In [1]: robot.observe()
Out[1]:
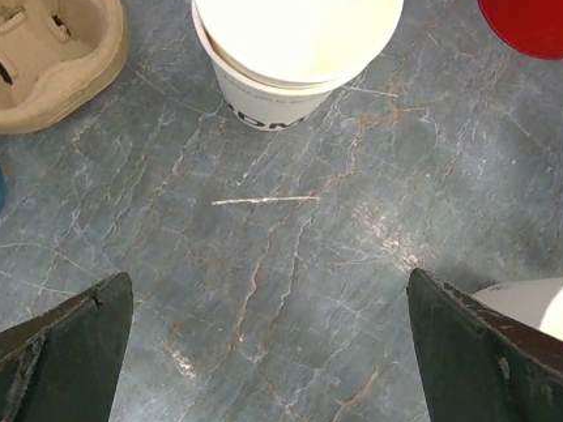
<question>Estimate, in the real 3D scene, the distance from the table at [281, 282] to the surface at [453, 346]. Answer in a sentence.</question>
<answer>As the crow flies, the table at [281, 282] to the surface at [453, 346] is 0.219 m.</answer>
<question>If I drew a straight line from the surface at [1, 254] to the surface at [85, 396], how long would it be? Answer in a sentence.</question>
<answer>A string stretched from the surface at [1, 254] to the surface at [85, 396] would measure 0.236 m.</answer>
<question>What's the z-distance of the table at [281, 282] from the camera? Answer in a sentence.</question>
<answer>The table at [281, 282] appears at a camera distance of 0.327 m.</answer>
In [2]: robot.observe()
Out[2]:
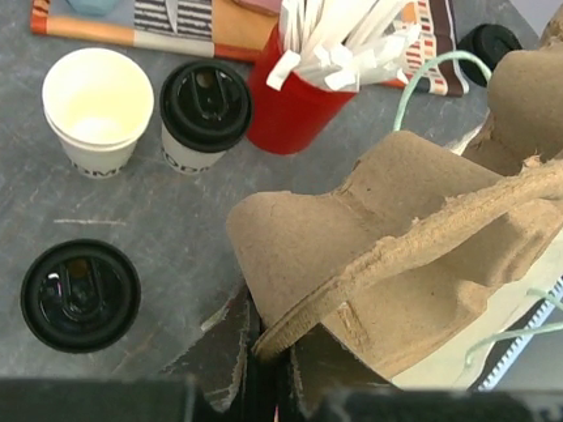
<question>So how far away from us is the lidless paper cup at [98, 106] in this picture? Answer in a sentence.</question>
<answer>The lidless paper cup at [98, 106] sits 0.431 m from the camera.</answer>
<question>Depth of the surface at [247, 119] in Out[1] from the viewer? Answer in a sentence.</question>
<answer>The surface at [247, 119] in Out[1] lies at roughly 0.319 m from the camera.</answer>
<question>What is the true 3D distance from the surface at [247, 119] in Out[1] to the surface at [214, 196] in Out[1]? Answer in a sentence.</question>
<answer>The estimated distance from the surface at [214, 196] in Out[1] to the surface at [247, 119] in Out[1] is 0.053 m.</answer>
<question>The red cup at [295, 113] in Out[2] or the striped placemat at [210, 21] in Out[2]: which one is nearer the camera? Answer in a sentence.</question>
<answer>Of the two, the red cup at [295, 113] in Out[2] and the striped placemat at [210, 21] in Out[2], the one nearest the camera is the red cup.</answer>
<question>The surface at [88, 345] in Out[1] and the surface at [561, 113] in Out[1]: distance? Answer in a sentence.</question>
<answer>As the crow flies, the surface at [88, 345] in Out[1] to the surface at [561, 113] in Out[1] is 0.360 m.</answer>
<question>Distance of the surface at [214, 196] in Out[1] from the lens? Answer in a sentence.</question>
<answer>The surface at [214, 196] in Out[1] sits 0.328 m from the camera.</answer>
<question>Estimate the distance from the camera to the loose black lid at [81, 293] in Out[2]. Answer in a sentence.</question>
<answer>Seen from the camera, the loose black lid at [81, 293] in Out[2] lies at a depth of 0.387 m.</answer>
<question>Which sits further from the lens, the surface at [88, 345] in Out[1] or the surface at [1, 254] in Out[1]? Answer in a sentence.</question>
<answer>Of the surface at [1, 254] in Out[1] and the surface at [88, 345] in Out[1], the one sitting further away is the surface at [1, 254] in Out[1].</answer>
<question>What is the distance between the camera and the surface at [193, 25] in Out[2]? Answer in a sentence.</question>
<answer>The distance from the camera to the surface at [193, 25] in Out[2] is 0.622 m.</answer>
